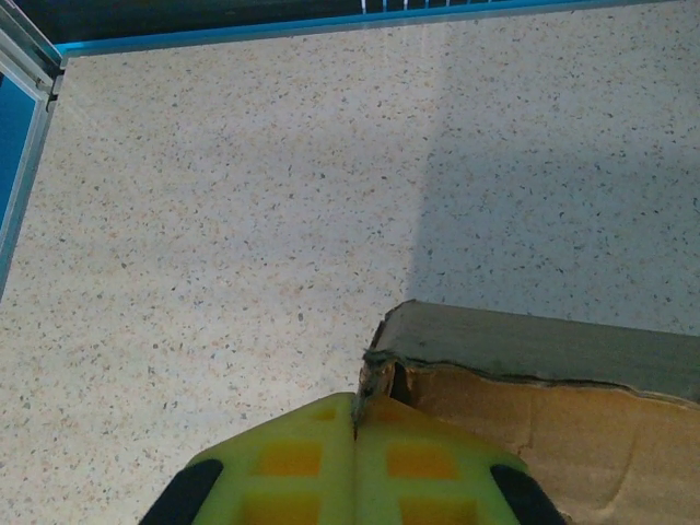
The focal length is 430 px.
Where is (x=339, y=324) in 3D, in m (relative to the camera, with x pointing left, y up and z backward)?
(0.007, -0.040, -0.273)

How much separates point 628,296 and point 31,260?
413 millimetres

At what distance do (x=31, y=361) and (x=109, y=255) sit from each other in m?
0.086

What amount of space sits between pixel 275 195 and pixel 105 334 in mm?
150

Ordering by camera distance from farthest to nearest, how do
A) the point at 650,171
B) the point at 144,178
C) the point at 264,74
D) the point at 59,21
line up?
the point at 59,21 → the point at 264,74 → the point at 144,178 → the point at 650,171

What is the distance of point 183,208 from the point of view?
0.315m

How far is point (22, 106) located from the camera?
37.8 cm

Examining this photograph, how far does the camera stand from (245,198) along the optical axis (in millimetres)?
312

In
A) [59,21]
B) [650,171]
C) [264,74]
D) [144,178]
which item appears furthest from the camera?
[59,21]

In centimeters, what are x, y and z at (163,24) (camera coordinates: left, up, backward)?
(17.0, 21.7, -38.5)

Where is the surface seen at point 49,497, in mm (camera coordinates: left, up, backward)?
(182, -142, -255)

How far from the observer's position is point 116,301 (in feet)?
0.967

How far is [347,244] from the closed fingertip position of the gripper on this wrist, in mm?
204

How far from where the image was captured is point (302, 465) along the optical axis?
0.069 metres

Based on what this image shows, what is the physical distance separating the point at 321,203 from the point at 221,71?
15.8 cm

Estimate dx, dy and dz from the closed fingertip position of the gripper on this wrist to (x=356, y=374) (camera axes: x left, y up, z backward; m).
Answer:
(-0.002, -0.035, -0.168)

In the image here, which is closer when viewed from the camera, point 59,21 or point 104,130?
point 104,130

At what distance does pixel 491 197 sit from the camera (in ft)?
0.961

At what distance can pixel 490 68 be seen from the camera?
0.331 m

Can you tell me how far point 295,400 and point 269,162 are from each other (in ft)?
0.569

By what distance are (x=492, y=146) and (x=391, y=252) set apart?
0.110m

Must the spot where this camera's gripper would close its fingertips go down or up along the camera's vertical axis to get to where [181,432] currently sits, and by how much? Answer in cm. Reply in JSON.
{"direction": "down", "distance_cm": 7.1}

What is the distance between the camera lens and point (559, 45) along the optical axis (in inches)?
13.08

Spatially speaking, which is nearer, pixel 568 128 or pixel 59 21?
pixel 568 128

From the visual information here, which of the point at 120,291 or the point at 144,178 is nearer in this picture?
the point at 120,291

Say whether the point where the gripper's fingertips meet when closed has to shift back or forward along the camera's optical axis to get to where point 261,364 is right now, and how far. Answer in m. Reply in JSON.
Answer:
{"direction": "forward", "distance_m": 0.176}

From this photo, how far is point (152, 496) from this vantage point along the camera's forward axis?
0.250m
